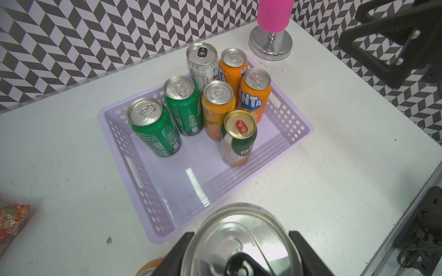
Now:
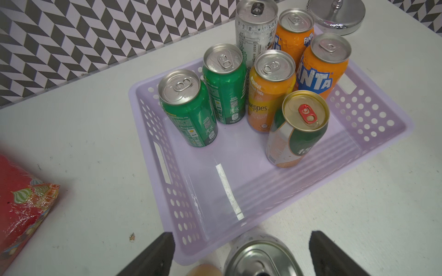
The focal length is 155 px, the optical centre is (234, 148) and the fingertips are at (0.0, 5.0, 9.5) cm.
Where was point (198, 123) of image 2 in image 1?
[163, 138]
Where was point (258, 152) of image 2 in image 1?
[217, 155]
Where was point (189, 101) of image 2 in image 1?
[154, 122]
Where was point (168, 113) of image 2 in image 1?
[137, 131]
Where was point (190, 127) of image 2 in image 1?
[156, 141]
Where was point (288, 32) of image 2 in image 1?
[228, 66]
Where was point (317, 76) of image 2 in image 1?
[250, 98]
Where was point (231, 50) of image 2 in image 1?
[185, 80]
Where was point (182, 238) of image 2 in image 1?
[156, 227]
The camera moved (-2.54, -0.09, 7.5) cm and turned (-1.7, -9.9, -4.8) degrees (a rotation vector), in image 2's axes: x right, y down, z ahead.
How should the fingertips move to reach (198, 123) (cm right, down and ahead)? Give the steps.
In image 1: (163, 138)
Lens distortion: small
With the camera's turn undone = (163, 138) rotated by (1.7, 9.9, 4.8) degrees = (194, 130)
Shift in y = 130 - 123 = 7 px, too small to triangulate
Depth by eye: about 22.6 cm
Right of the camera: about -5.2 cm
Down from the camera: about -3.3 cm
Offset = (right, down, depth) - fingertips = (-5.2, -3.3, 22.6) - (0.0, 5.0, 9.5) = (-5.2, -8.3, 13.1) cm
Between the fingers? no
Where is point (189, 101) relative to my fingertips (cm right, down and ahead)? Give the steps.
In image 1: (154, 122)
Lens distortion: small
With the camera's turn undone = (154, 122) rotated by (1.7, 9.9, 4.8) degrees = (187, 114)
Shift in y = 114 - 101 = 13 px
Pixels from centre = 114 - 148 = -34 px
Depth = (focal length * move down - pixels from centre * move ahead) / shift = (155 * (-0.09) - (-34) * 7.5) / 13 = (-13.95 - (-255)) / 13 = 241.05 / 13 = 18.5 cm
Right of the camera: about -5.4 cm
Down from the camera: about -5.3 cm
Offset = (right, down, depth) - fingertips = (-5.4, -5.3, 18.5) - (0.0, 5.0, 9.5) = (-5.4, -10.3, 9.0) cm
Between the fingers? no
